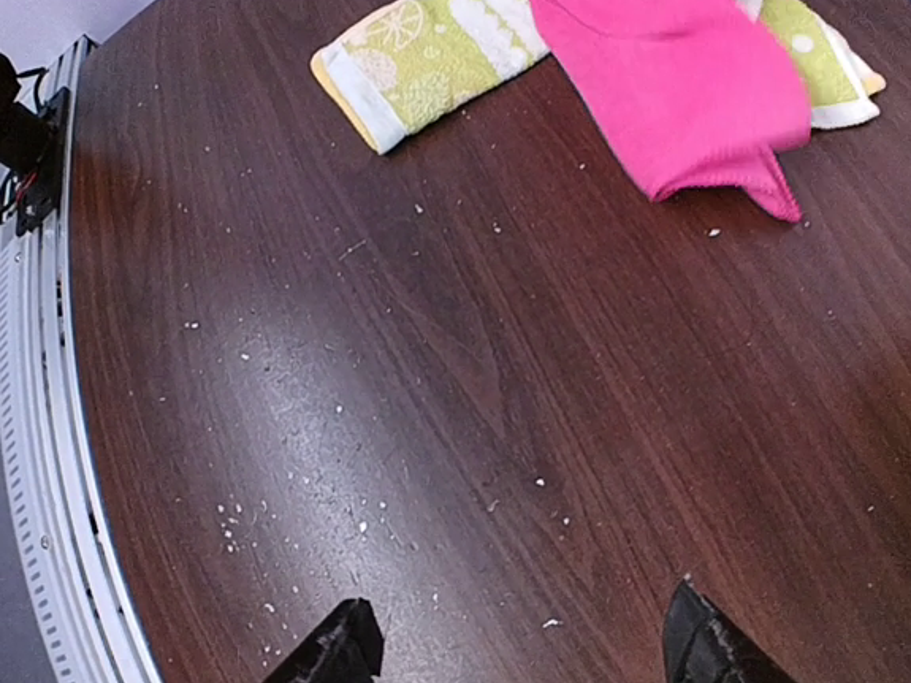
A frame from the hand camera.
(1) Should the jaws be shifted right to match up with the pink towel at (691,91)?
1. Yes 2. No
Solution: 1. Yes
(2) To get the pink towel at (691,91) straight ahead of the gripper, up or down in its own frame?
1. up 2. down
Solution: 1. up
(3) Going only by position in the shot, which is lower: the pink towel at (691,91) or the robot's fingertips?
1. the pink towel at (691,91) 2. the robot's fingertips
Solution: 2. the robot's fingertips
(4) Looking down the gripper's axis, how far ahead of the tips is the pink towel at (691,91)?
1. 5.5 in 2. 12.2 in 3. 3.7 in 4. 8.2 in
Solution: 4. 8.2 in
